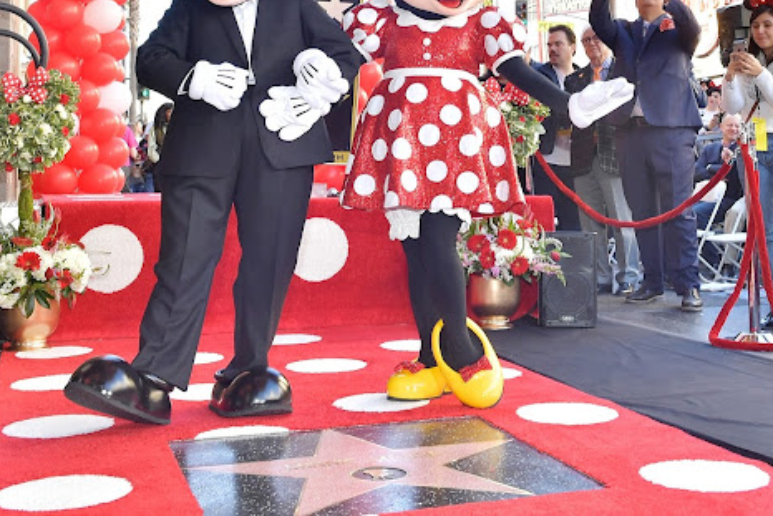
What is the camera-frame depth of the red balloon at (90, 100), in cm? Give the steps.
Edge pixels: (85, 79), (85, 116)
Real size parallel to the image plane ≈ 25.4 cm
Size in pixels = 116 - 79 = 37 px
Focal length ≈ 1010 px
Distance from the camera = focal length · real size / size in pixels = 1010 · 25.4 / 37 = 693.4 cm
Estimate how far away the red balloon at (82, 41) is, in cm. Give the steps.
Edge pixels: (63, 41), (100, 41)
Real size parallel to the image plane ≈ 25.9 cm
Size in pixels = 100 - 63 = 37 px
Distance from the camera = focal length · real size / size in pixels = 1010 · 25.9 / 37 = 707.0 cm
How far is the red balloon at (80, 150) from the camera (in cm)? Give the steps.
Edge pixels: (89, 137), (75, 169)
Real size parallel to the image plane ≈ 22.7 cm
Size in pixels = √((89 - 75)² + (169 - 137)²) = 35 px
Distance from the camera = focal length · real size / size in pixels = 1010 · 22.7 / 35 = 655.1 cm
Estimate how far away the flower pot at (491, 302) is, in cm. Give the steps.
Edge pixels: (492, 277), (492, 330)
Real size parallel to the image plane ≈ 25.0 cm
Size in pixels = 330 - 277 = 53 px
Distance from the camera = focal length · real size / size in pixels = 1010 · 25.0 / 53 = 476.4 cm
